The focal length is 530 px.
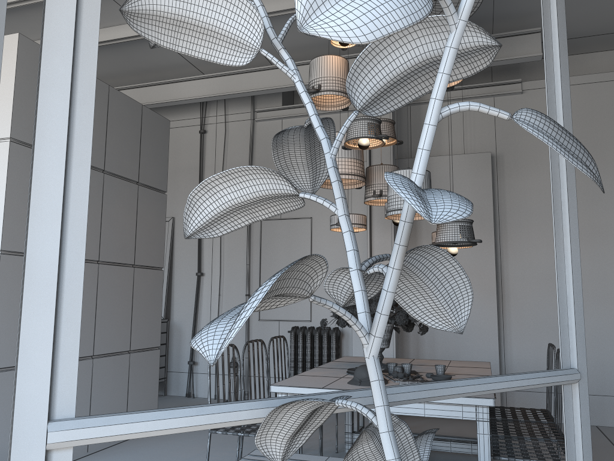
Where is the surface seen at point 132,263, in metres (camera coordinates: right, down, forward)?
(-1.69, 0.32, 5.15)

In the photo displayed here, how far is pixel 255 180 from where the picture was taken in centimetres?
47

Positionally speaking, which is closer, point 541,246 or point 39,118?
point 39,118

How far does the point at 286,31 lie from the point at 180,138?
7427 mm

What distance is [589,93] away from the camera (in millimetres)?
6047

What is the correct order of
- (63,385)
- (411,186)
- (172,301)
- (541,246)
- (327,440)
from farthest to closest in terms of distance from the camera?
(172,301) → (541,246) → (327,440) → (63,385) → (411,186)

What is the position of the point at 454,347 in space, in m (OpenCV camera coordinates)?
(1.66, 1.32, 5.99)

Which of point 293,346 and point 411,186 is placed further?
point 293,346

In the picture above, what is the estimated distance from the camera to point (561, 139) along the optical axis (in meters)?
0.36

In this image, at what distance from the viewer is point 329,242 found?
267 inches

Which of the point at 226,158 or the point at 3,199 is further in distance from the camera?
the point at 226,158

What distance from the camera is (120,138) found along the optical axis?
16.6ft

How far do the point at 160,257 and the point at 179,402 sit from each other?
86.2 inches

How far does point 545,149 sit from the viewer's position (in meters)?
6.12

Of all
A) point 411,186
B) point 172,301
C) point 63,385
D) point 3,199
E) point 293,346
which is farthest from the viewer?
point 172,301

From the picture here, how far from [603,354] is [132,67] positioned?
6.63m

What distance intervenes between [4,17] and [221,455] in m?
4.49

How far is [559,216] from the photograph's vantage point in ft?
2.94

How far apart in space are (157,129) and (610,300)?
5.18 meters

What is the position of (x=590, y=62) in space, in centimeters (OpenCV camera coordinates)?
(348, -205, 651)

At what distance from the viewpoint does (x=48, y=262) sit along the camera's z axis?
466mm

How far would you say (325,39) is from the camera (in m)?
6.26

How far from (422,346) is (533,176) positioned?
2.33 meters
